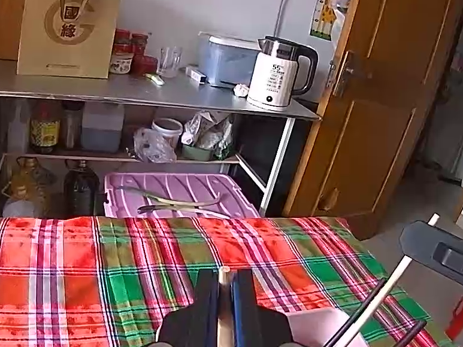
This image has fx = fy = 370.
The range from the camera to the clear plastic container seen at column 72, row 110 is 1290 mm.
